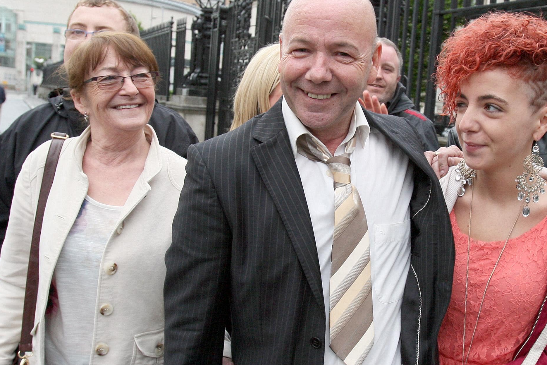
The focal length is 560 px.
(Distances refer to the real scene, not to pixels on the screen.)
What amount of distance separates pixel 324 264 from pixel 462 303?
0.62m

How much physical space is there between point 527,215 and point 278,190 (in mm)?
980

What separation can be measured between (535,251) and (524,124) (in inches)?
18.0

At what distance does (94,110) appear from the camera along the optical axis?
227 cm

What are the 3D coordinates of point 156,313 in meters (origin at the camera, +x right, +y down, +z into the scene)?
(-0.44, 0.50, 2.14)

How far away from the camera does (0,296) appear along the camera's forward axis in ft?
7.31

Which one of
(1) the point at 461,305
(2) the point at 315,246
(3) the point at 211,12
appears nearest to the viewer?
(2) the point at 315,246

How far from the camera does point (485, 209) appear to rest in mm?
2144

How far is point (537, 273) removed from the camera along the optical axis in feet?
6.38

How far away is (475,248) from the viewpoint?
6.76 feet

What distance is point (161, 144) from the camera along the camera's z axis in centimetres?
306

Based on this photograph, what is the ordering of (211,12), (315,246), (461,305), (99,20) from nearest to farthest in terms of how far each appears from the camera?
(315,246) → (461,305) → (99,20) → (211,12)

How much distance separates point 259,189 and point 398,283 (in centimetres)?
58

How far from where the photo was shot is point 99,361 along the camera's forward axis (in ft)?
6.76

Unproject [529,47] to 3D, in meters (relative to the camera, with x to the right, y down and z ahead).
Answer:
(0.87, -0.46, 1.90)

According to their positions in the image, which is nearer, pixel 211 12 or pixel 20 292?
pixel 20 292

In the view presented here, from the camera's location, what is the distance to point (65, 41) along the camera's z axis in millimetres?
3192

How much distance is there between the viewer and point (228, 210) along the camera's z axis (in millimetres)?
1751

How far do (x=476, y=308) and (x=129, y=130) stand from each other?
148cm

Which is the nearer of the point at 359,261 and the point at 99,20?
the point at 359,261

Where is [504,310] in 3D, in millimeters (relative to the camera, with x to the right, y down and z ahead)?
(825, 459, 1966)

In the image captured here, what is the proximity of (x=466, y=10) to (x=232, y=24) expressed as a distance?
21.0 feet

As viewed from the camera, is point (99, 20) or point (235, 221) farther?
point (99, 20)
